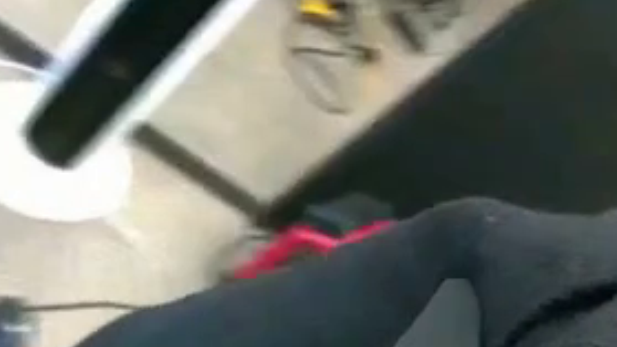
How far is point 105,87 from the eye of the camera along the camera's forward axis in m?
1.301

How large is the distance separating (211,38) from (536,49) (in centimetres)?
56.1

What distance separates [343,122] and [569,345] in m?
2.166

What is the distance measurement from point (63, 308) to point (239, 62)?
0.948m

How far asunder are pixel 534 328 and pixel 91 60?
4.182ft

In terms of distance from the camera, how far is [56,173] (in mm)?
1433

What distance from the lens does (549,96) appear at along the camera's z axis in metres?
1.274

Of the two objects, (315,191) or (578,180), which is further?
(315,191)

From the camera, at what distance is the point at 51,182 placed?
1409mm

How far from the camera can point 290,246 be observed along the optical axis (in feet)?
4.497

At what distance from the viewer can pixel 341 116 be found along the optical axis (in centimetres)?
224.7

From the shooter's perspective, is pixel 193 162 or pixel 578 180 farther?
pixel 193 162

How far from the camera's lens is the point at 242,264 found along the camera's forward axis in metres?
1.592

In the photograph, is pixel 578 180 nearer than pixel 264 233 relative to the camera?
Yes

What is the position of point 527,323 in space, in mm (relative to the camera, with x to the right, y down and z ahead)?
(27, 18, 84)

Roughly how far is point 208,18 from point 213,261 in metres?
0.614

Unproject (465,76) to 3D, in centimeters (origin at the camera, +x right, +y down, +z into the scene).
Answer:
(29.5, -18.2, 132.4)

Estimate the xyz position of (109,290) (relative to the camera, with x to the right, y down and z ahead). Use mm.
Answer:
(-359, 218, 1402)

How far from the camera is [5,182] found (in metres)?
1.356

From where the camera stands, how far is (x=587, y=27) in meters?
1.194

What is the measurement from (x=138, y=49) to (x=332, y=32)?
4.388 ft
